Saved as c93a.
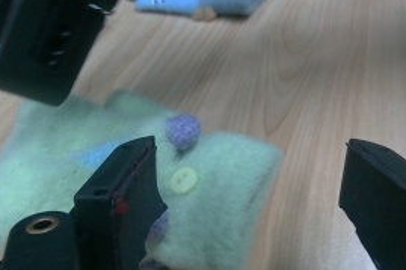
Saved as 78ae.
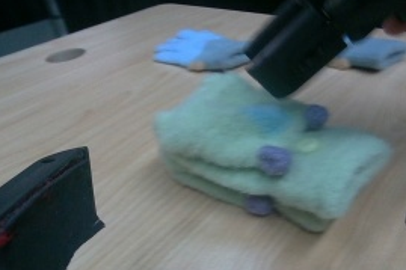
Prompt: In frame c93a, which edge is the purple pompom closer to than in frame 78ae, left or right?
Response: Left.

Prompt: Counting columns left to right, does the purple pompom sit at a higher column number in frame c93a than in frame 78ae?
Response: No.

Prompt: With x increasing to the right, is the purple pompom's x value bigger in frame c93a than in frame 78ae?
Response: No.

